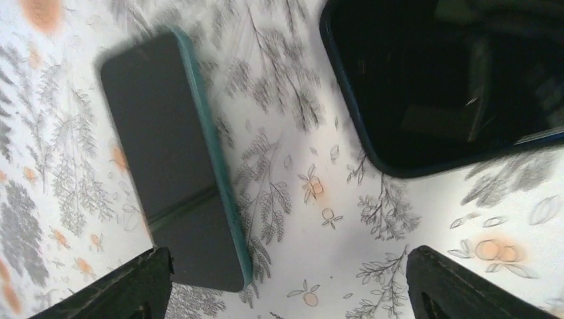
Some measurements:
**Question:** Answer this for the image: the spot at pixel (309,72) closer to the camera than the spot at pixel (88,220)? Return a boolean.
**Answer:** true

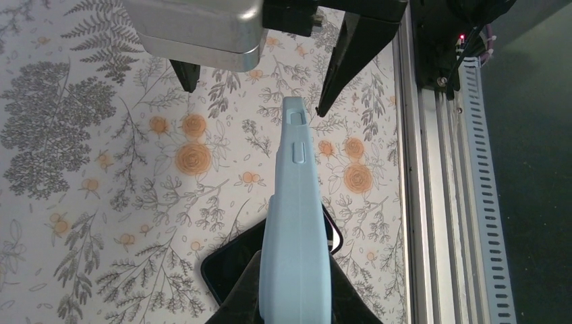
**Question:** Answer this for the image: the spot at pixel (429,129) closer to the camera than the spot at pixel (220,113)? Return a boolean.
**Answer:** false

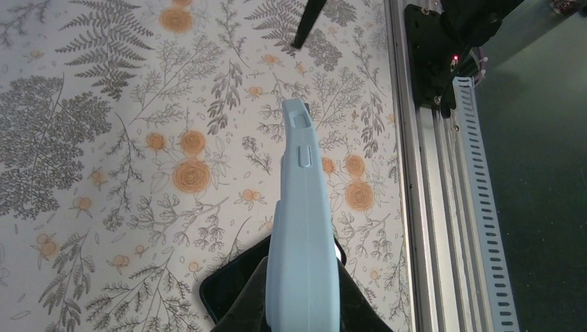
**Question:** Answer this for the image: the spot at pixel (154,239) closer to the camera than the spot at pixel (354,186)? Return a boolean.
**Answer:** true

